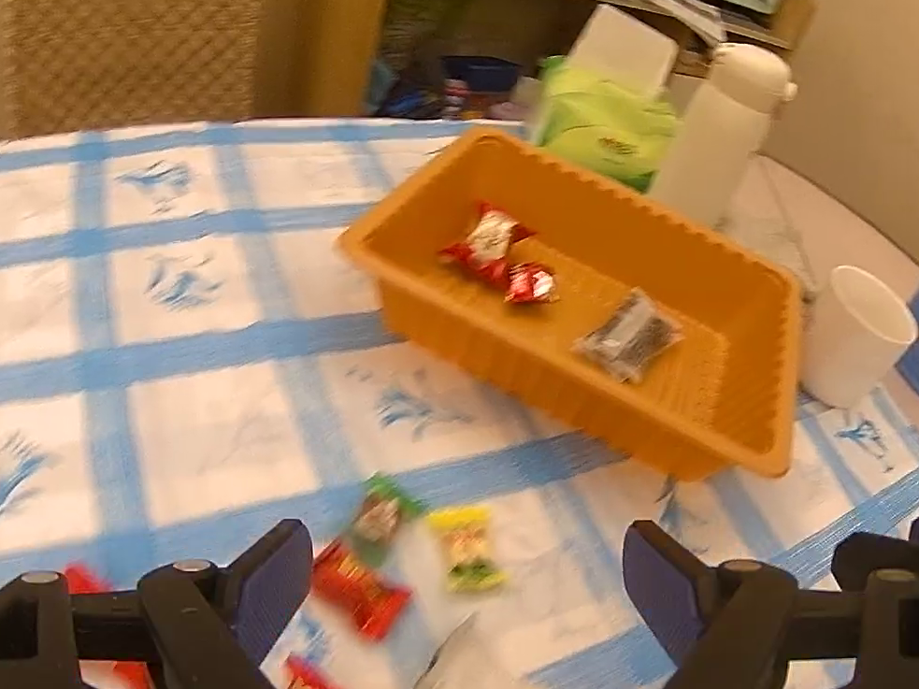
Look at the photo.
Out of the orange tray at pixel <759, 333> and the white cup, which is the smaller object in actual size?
white cup

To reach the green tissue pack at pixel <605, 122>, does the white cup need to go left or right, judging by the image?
left

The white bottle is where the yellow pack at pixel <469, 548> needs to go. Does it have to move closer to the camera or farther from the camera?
farther

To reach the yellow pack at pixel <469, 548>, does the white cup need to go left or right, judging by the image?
left

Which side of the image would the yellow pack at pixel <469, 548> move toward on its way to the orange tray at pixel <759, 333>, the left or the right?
right

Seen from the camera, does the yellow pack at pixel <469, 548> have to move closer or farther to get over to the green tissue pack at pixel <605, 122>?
farther

